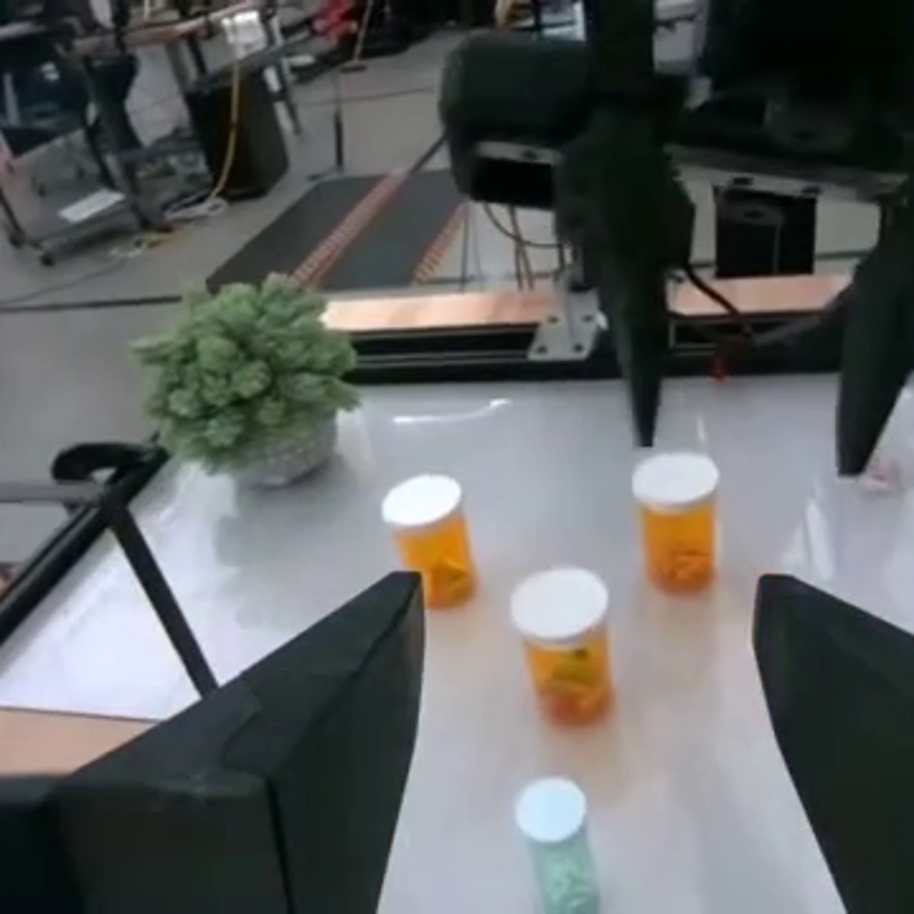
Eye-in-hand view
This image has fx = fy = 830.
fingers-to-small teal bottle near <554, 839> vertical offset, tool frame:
Down by 0.181 meters
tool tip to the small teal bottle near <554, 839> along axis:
0.144 meters
